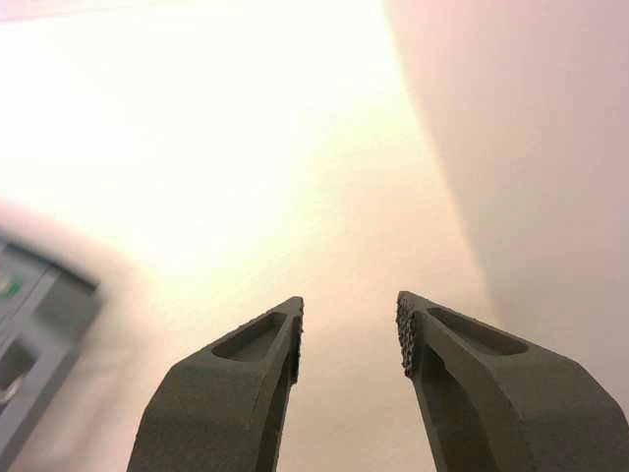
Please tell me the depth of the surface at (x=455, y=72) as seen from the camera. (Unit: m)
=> The surface at (x=455, y=72) is at a depth of 0.500 m.
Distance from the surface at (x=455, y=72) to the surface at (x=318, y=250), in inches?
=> The surface at (x=318, y=250) and the surface at (x=455, y=72) sit about 11.2 in from each other.
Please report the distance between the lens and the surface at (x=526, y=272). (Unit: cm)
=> Along the camera's viewing axis, the surface at (x=526, y=272) is 40.7 cm out.
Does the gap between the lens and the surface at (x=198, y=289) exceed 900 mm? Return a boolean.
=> false
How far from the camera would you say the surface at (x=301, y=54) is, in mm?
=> The surface at (x=301, y=54) is at a depth of 500 mm.
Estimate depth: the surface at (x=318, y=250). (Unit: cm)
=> From where the picture was taken, the surface at (x=318, y=250) is about 40.8 cm away.
